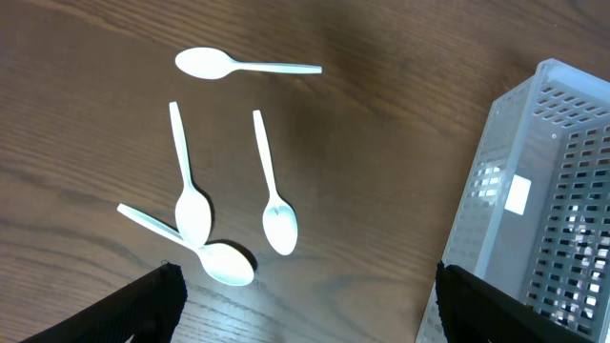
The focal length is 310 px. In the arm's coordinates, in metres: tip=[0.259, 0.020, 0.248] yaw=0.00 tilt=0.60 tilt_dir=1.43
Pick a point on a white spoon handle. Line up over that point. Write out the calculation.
White spoon handle: pixel (174, 112)
Where the gripper would land: (284, 232)
Gap right in the picture ≈ -0.130 m
Gap up in the picture ≈ 0.135 m
Picture right, in the arm's axes = (cos(yaw), sin(yaw)) = (cos(0.00), sin(0.00)) = (1.000, 0.000)
Picture up, in the arm's axes = (-sin(yaw), cos(yaw)) = (0.000, 1.000)
Move = gap right × picture right + gap up × picture up = -0.130 × (1.000, 0.000) + 0.135 × (0.000, 1.000) = (-0.130, 0.135) m
Target = tip + move = (0.259, 0.020) + (-0.130, 0.135) = (0.129, 0.155) m
Length of the move = √((-0.130)² + 0.135²) = 0.187 m
Lined up before the move (within 0.02 m)? 0.187 ≥ 0.02, so no
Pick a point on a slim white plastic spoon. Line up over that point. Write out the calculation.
Slim white plastic spoon: pixel (225, 263)
Where the gripper would land: (284, 232)
Gap right in the picture ≈ -0.064 m
Gap up in the picture ≈ -0.033 m
Picture right, in the arm's axes = (cos(yaw), sin(yaw)) = (cos(0.00), sin(0.00)) = (1.000, 0.000)
Picture up, in the arm's axes = (-sin(yaw), cos(yaw)) = (0.000, 1.000)
Move = gap right × picture right + gap up × picture up = -0.064 × (1.000, 0.000) + (-0.033) × (0.000, 1.000) = (-0.064, -0.033) m
Target = tip + move = (0.259, 0.020) + (-0.064, -0.033) = (0.195, -0.013) m
Length of the move = √((-0.064)² + (-0.033)²) = 0.072 m
Lined up before the move (within 0.02 m)? 0.072 ≥ 0.02, so no
